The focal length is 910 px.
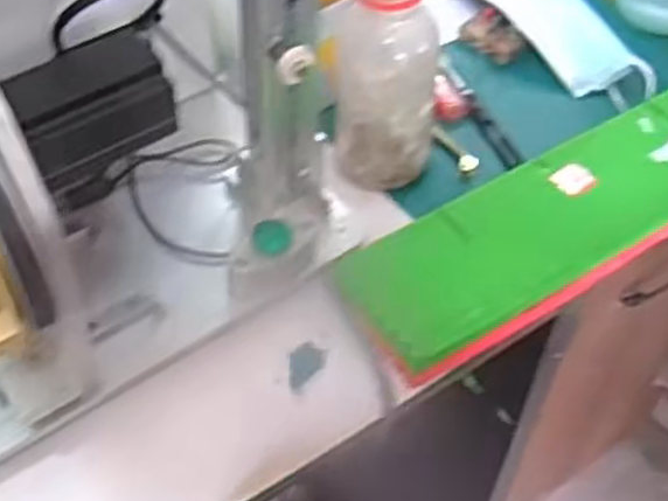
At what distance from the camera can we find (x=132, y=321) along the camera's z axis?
0.51 m

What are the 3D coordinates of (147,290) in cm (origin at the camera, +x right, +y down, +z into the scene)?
(-10.9, 2.3, 52.0)

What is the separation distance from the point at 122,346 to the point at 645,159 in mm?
354

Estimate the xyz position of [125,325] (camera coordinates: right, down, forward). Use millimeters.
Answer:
(-118, 42, 506)

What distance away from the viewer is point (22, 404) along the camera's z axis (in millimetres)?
455

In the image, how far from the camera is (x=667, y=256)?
0.83m

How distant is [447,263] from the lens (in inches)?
21.25

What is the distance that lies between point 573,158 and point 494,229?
3.62 inches

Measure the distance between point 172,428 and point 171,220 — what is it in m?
0.14

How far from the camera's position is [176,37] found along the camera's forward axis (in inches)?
22.91

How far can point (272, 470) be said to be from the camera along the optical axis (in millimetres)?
483

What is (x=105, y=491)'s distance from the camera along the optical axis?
462 mm

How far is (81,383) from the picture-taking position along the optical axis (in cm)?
46.0

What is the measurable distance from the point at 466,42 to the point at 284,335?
1.004ft

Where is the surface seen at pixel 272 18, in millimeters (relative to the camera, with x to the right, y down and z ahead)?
(-32, -120, 460)

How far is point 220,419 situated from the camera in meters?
0.50
